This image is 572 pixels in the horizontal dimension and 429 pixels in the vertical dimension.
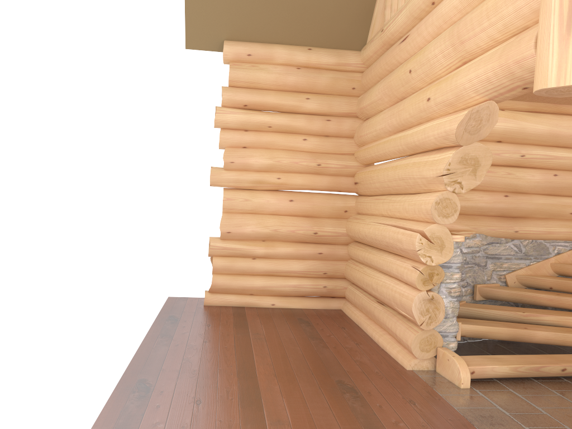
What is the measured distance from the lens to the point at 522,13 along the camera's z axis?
148 inches

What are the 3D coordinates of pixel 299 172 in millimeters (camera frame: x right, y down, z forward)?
(231, -712, 8358)

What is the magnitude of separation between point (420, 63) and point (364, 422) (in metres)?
3.82

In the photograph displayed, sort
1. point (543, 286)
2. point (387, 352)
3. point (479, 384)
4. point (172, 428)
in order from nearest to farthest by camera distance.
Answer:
1. point (172, 428)
2. point (479, 384)
3. point (387, 352)
4. point (543, 286)

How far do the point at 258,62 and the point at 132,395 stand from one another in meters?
5.67

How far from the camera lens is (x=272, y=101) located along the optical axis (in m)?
8.13

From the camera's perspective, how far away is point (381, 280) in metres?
6.61

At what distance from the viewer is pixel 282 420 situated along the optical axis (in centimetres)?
403

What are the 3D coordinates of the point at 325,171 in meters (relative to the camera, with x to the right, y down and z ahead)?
(0.66, -0.73, 8.36)

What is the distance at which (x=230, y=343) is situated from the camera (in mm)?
6106

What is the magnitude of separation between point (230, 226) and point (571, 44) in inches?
231

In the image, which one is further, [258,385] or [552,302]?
[552,302]

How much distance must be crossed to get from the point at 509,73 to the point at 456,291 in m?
2.57

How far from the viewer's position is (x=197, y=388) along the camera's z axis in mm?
4615

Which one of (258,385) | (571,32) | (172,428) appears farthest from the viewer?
(258,385)

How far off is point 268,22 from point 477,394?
243 inches

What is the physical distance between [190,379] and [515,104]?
18.0 ft

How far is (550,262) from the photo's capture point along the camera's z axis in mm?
6977

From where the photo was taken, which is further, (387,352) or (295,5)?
(295,5)

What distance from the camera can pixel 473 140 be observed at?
189 inches

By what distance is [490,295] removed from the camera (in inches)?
263

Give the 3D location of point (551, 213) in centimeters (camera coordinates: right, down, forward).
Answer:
(367, -1, 686)

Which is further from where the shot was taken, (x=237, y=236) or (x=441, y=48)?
(x=237, y=236)
